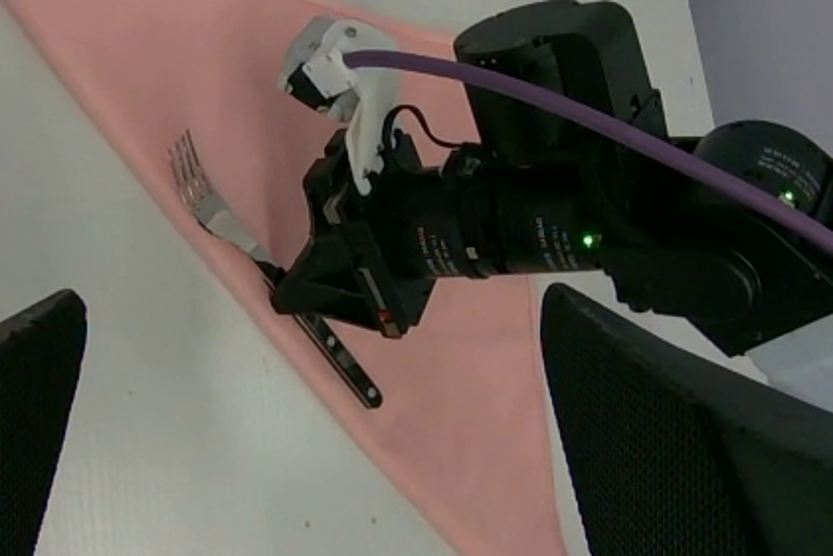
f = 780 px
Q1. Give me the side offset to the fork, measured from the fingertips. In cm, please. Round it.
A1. left 7 centimeters

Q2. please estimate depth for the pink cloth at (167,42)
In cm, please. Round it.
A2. 48 centimeters

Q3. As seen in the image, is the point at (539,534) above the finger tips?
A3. no

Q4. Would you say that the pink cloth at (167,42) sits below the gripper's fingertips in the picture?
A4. no

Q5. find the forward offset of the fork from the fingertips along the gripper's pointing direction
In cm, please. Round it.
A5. 21 centimeters

